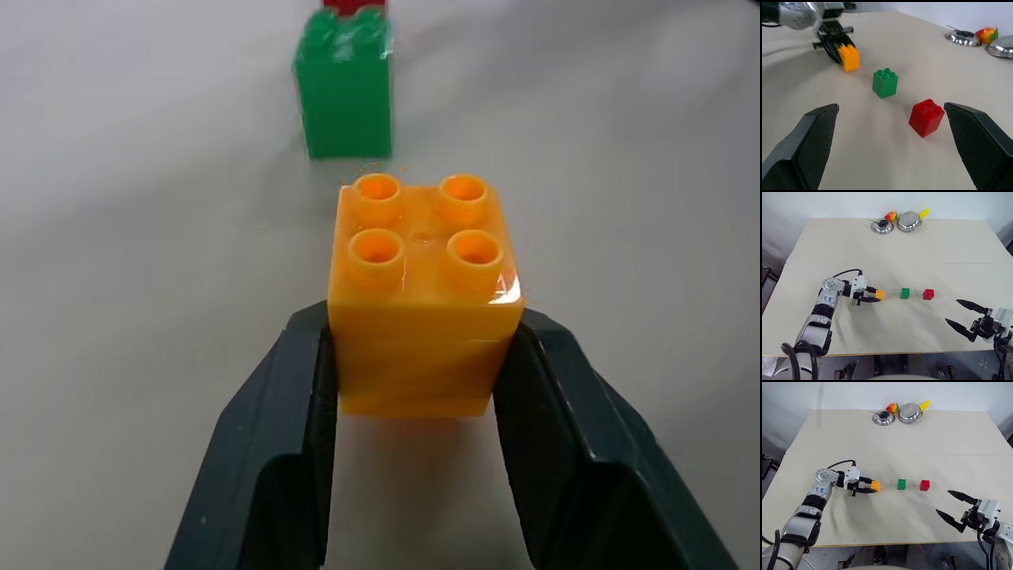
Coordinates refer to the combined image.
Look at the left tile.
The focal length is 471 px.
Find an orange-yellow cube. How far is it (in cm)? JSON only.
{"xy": [427, 298], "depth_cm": 7.6}
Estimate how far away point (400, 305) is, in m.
0.076
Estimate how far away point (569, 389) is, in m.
0.066
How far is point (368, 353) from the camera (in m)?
0.085
